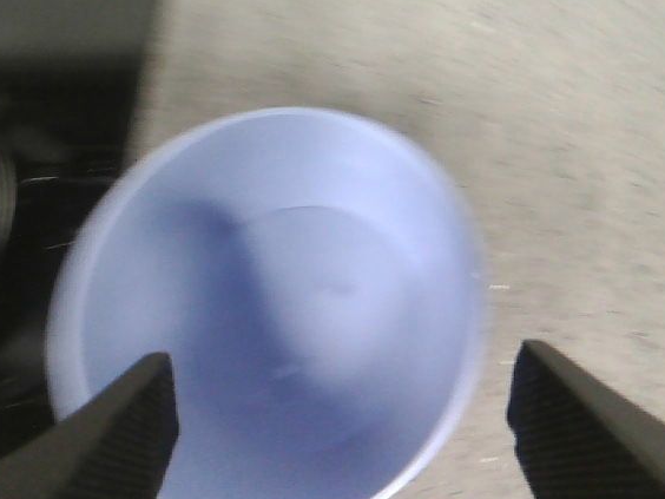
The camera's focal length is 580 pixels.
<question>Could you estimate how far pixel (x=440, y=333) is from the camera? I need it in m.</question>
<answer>The camera is 0.223m from pixel (x=440, y=333).</answer>
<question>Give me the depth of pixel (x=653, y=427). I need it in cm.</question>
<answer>About 8.1cm from the camera.</answer>
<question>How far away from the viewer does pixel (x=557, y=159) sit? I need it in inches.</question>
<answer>Somewhere near 10.9in.</answer>
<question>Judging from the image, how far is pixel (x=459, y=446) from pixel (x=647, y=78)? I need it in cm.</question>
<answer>approx 19.9cm</answer>
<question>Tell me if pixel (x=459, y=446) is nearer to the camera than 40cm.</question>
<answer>Yes.</answer>
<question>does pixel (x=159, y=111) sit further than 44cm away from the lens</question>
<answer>No.</answer>
